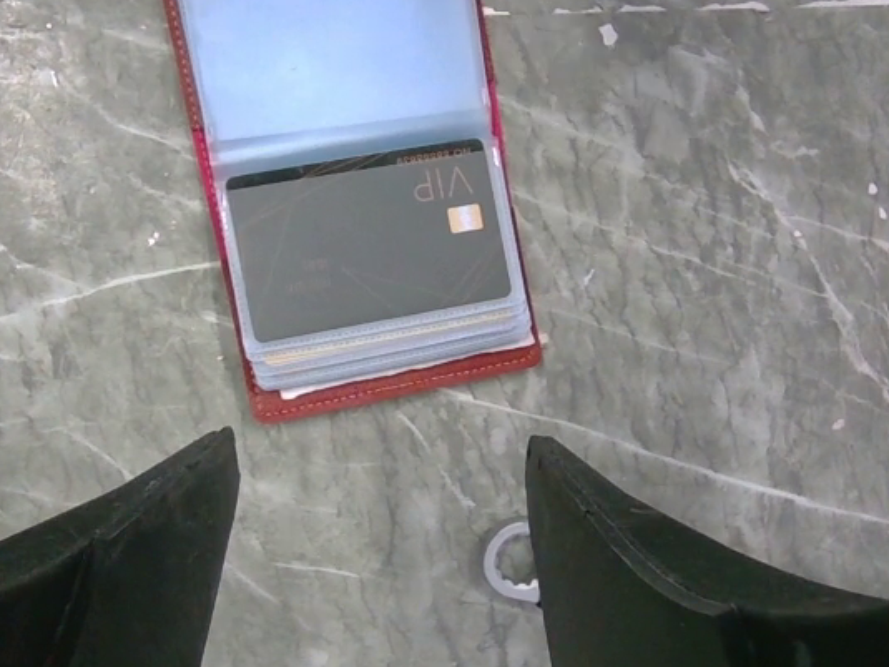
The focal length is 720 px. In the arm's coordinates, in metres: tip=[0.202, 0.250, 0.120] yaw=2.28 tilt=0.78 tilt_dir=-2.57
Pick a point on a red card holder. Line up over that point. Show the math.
Red card holder: at (276, 410)
Spot straight below the gripper: (352, 387)
Offset right in the picture ≈ -0.026 m
Offset up in the picture ≈ -0.008 m
Picture right, in the arm's axes = (cos(yaw), sin(yaw)) = (cos(2.28), sin(2.28)) = (-0.651, 0.759)
Picture up, in the arm's axes = (-sin(yaw), cos(yaw)) = (-0.759, -0.651)
Move = offset right × picture right + offset up × picture up = -0.026 × (-0.651, 0.759) + (-0.008) × (-0.759, -0.651) = (0.023, -0.015) m
New position = tip + move = (0.202, 0.250) + (0.023, -0.015) = (0.225, 0.235) m
Length of the move = √(0.023² + (-0.015)²) = 0.027 m
Lined up before the move (within 0.02 m)? 0.027 ≥ 0.02, so no
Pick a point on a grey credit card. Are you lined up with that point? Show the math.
Grey credit card: at (369, 243)
Spot straight below the gripper: (352, 387)
Offset right in the picture ≈ 0.006 m
Offset up in the picture ≈ 0.048 m
Picture right, in the arm's axes = (cos(yaw), sin(yaw)) = (cos(2.28), sin(2.28)) = (-0.651, 0.759)
Picture up, in the arm's axes = (-sin(yaw), cos(yaw)) = (-0.759, -0.651)
Move = offset right × picture right + offset up × picture up = 0.006 × (-0.651, 0.759) + 0.048 × (-0.759, -0.651) = (-0.040, -0.027) m
New position = tip + move = (0.202, 0.250) + (-0.040, -0.027) = (0.162, 0.223) m
Length of the move = √((-0.040)² + (-0.027)²) = 0.048 m
Lined up (within 0.02 m)? 0.048 ≥ 0.02, so no
